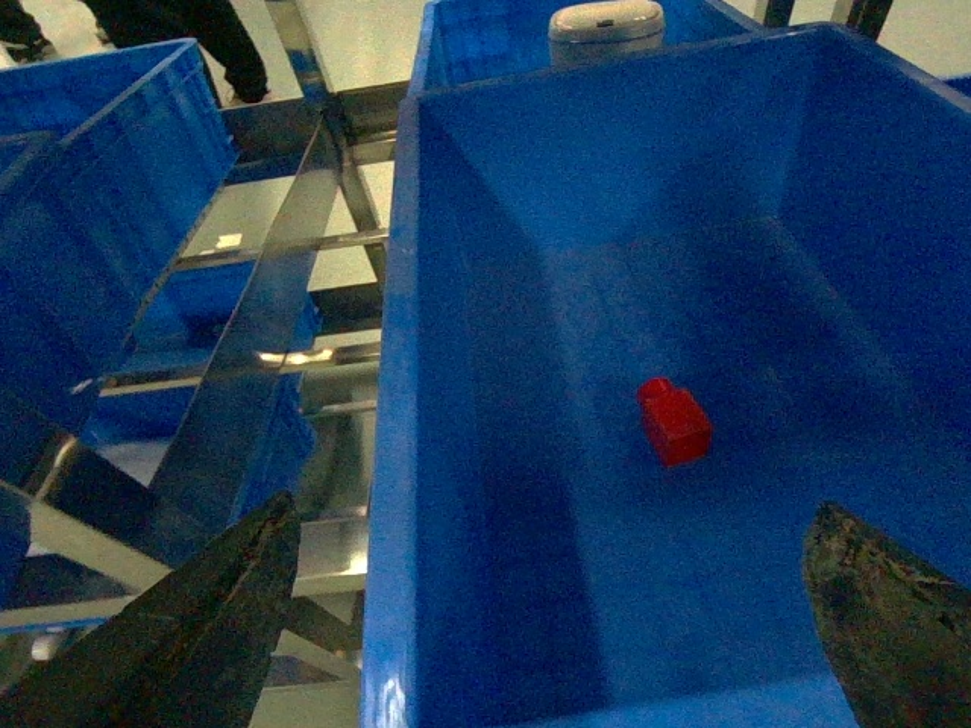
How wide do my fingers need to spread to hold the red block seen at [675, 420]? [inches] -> 1.6 inches.
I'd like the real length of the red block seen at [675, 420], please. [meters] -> 0.058 meters.
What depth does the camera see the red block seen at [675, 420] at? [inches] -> 15.4 inches.
